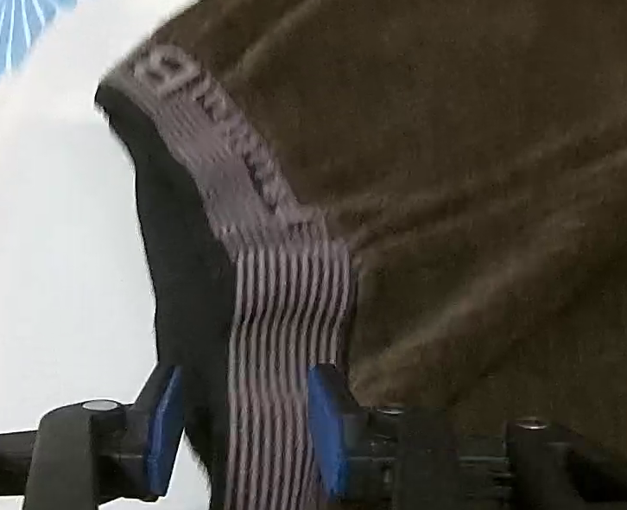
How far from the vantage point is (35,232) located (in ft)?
0.93

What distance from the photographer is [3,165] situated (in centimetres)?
30.7

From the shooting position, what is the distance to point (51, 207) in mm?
289

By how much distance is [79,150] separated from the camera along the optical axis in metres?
0.30

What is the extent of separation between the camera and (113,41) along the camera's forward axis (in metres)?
0.34

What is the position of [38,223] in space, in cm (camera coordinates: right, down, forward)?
(-13.0, -1.4, 28.5)

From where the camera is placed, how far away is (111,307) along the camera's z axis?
0.26 metres

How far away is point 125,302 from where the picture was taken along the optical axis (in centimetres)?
25.8

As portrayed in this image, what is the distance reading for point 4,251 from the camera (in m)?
0.28

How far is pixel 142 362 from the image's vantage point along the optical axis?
24.4cm
